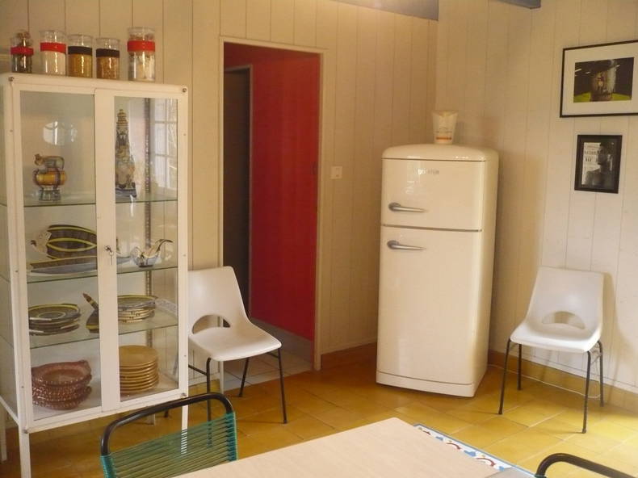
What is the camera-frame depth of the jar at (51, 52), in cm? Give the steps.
Opposite edges: (53, 30), (53, 75)
True span across the line of sight ~ 18.1 cm
Apparent span = 75 - 30 = 45 px
Focal length ~ 640 px
Depth = focal length * true span / apparent span = 640 * 18.1 / 45 = 257.4 cm
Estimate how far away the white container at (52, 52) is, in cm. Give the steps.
Opposite edges: (52, 30), (52, 75)
True span across the line of sight ~ 18.0 cm
Apparent span = 75 - 30 = 45 px
Depth = focal length * true span / apparent span = 640 * 18.0 / 45 = 256.0 cm
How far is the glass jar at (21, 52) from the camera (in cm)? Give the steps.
Opposite edges: (21, 30), (21, 73)
True span across the line of sight ~ 16.8 cm
Apparent span = 73 - 30 = 43 px
Depth = focal length * true span / apparent span = 640 * 16.8 / 43 = 250.0 cm
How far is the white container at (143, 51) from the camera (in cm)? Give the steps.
Opposite edges: (141, 26), (141, 81)
True span across the line of sight ~ 23.6 cm
Apparent span = 81 - 26 = 55 px
Depth = focal length * true span / apparent span = 640 * 23.6 / 55 = 274.6 cm
